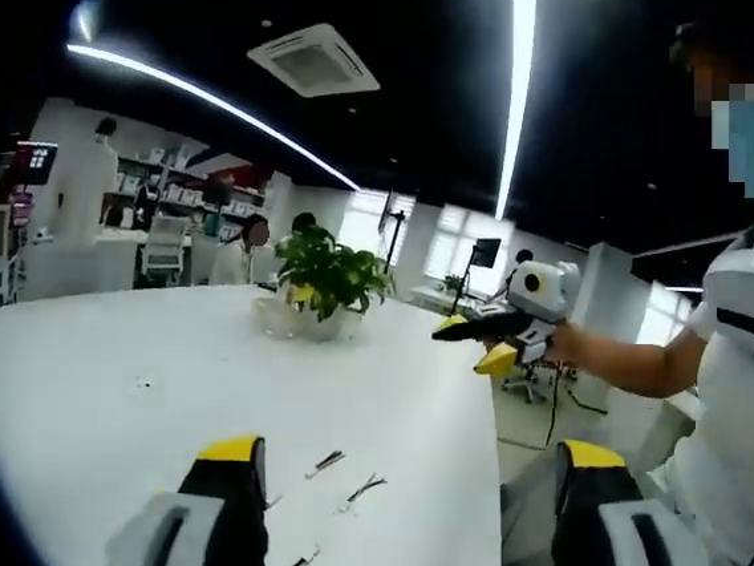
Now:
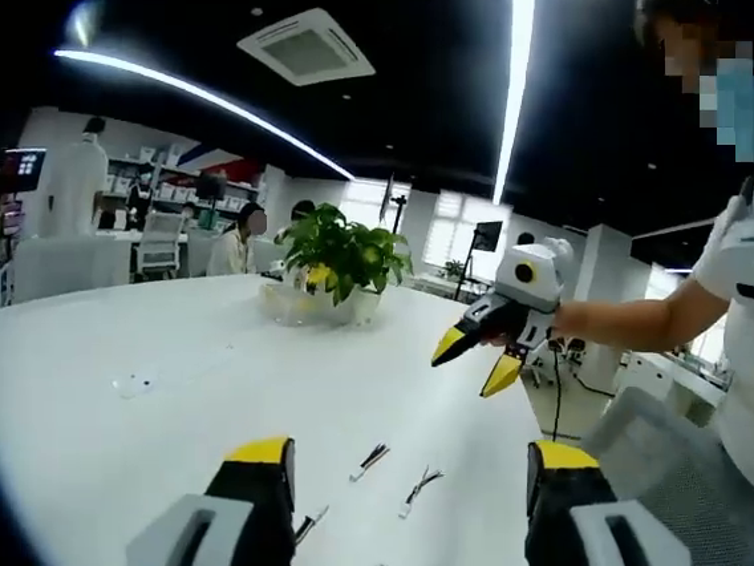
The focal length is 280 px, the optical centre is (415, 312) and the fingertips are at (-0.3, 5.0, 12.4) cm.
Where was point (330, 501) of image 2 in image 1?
[284, 492]
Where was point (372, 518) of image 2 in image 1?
[317, 509]
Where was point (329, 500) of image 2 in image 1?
[284, 491]
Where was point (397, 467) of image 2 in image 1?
[349, 471]
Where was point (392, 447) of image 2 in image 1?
[347, 454]
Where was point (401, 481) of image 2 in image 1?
[349, 483]
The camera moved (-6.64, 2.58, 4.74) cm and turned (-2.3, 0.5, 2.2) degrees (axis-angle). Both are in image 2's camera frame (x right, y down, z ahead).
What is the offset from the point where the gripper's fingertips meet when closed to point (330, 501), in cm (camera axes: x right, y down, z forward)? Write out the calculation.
In image 1: (284, 492)
Lens distortion: too large to triangulate
Depth ≈ 21.9 cm
Right of the camera ≈ -8.3 cm
Down from the camera ≈ 18.4 cm
From the fingertips = (right, down, depth) - fingertips = (-8.3, 18.4, 21.9) - (-0.3, 5.0, 12.4) = (-8.0, 13.4, 9.5) cm
Is that point where the fingertips would close? no
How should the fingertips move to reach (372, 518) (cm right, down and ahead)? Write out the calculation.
In image 1: (317, 509)
Lens distortion: too large to triangulate
Depth ≈ 21.2 cm
Right of the camera ≈ -4.1 cm
Down from the camera ≈ 19.6 cm
From the fingertips = (right, down, depth) - fingertips = (-4.1, 19.6, 21.2) - (-0.3, 5.0, 12.4) = (-3.8, 14.6, 8.8) cm
Is that point where the fingertips would close? no
